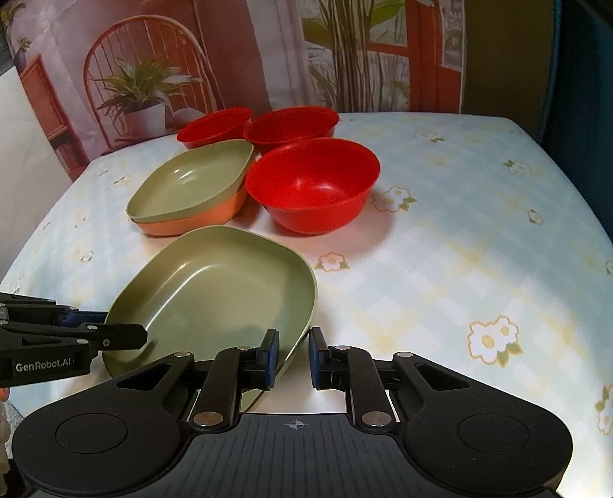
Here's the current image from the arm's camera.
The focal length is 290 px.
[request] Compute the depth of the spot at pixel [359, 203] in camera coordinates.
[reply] 212 mm
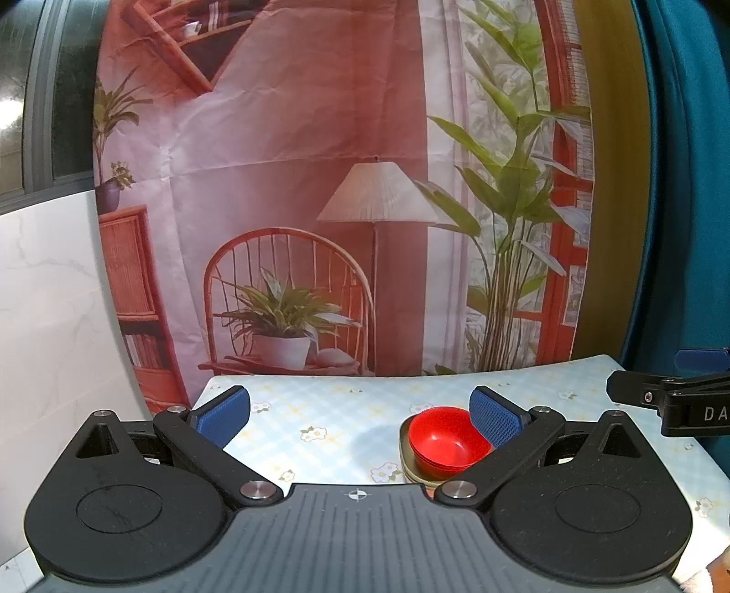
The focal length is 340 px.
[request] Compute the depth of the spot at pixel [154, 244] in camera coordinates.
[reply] 722 mm
